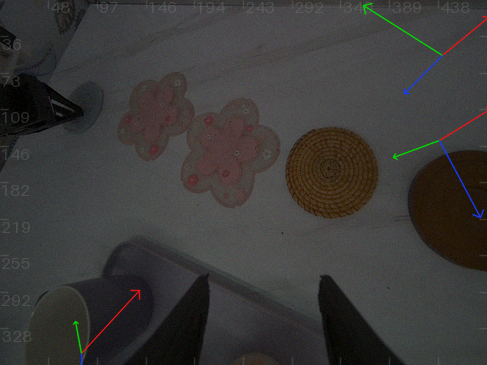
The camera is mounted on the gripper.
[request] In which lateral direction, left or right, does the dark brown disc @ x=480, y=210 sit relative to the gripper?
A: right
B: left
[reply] A
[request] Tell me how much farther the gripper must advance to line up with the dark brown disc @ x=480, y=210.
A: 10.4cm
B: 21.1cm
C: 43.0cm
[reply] A
